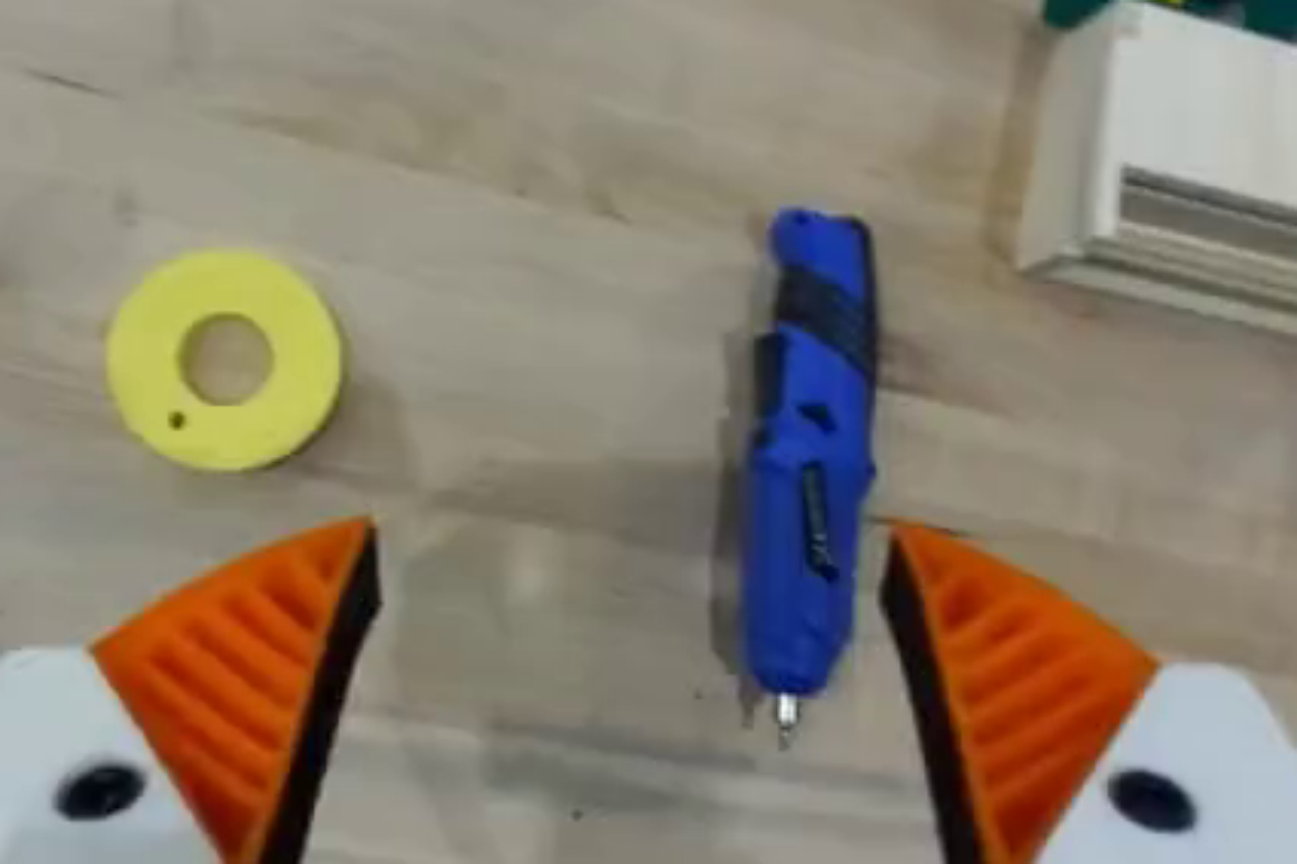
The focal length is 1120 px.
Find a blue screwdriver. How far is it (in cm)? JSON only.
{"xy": [810, 465], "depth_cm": 46.1}
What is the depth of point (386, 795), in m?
0.47
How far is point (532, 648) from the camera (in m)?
0.48
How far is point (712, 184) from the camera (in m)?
0.50
